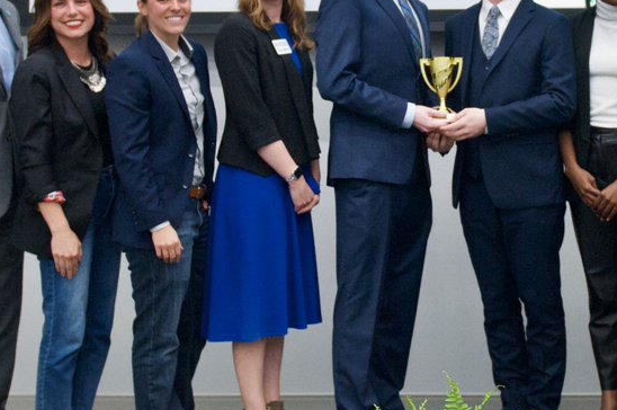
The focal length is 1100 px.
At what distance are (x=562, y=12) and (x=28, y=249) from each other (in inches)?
80.1

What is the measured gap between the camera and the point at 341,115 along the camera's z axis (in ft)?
11.2

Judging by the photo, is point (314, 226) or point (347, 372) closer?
point (347, 372)

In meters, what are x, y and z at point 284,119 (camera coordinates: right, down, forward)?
(-0.07, -0.26, 3.39)

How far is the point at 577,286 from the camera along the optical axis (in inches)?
166

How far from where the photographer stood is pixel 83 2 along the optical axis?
3373mm

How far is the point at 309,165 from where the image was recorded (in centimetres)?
350

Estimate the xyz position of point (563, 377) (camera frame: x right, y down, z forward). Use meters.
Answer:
(0.85, 0.57, 3.64)

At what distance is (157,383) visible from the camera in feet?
11.2

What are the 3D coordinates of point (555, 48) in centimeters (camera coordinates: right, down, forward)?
(77, -48, 334)

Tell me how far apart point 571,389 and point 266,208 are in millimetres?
1593

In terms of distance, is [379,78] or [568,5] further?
[568,5]

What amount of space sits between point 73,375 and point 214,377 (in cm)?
95

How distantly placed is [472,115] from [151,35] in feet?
3.28

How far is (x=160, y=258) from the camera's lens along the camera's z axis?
11.1 ft

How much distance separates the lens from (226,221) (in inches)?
133

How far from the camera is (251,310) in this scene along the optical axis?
338 centimetres

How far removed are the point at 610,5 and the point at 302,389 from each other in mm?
1954

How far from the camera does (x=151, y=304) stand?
135 inches

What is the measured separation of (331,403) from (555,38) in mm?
1781
